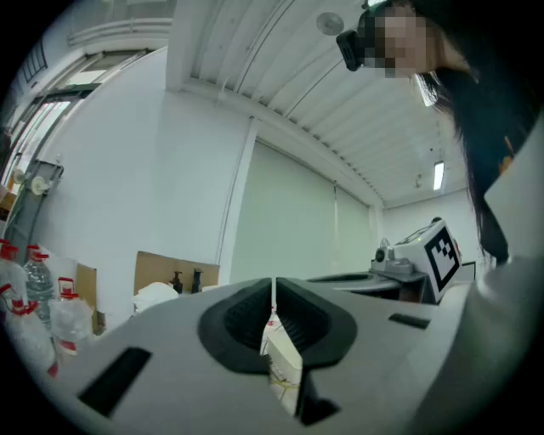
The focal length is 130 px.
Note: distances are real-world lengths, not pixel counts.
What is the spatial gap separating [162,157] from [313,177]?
1982mm

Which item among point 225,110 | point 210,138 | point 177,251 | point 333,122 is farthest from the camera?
point 333,122

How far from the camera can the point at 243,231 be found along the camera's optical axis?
4.051 feet

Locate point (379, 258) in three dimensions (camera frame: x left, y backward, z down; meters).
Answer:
(-0.146, -0.138, 0.059)

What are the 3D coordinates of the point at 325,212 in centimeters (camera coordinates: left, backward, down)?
(-86.5, -197.9, -3.6)

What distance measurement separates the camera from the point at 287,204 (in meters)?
1.611

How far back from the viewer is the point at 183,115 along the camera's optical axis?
937 mm

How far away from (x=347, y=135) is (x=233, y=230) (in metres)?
2.041

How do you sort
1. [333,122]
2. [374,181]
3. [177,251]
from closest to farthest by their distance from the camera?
[177,251] → [333,122] → [374,181]

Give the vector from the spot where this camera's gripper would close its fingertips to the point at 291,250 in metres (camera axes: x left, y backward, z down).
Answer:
(-0.239, -1.401, 0.375)

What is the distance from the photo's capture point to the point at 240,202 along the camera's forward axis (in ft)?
3.487

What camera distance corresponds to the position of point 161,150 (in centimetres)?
80.3

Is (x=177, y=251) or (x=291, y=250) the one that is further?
(x=291, y=250)

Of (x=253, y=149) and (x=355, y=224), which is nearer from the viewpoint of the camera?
(x=253, y=149)

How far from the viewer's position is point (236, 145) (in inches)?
46.93

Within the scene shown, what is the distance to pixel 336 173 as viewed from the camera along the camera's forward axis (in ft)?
6.959

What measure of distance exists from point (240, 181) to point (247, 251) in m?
0.672

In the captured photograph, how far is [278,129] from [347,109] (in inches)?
36.92

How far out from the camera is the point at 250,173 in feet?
4.646

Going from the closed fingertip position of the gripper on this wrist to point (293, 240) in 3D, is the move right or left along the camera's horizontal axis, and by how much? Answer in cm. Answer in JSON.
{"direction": "right", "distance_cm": 26.5}

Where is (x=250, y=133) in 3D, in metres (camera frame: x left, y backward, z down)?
(0.237, -1.274, -0.905)

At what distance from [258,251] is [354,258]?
207.2 centimetres

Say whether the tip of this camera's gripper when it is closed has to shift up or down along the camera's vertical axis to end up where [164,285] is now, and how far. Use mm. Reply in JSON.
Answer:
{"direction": "down", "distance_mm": 343}

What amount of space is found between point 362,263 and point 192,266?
3.112 meters

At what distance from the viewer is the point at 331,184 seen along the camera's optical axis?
7.419 ft

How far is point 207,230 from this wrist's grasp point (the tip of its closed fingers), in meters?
0.943

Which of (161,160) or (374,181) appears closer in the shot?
(161,160)
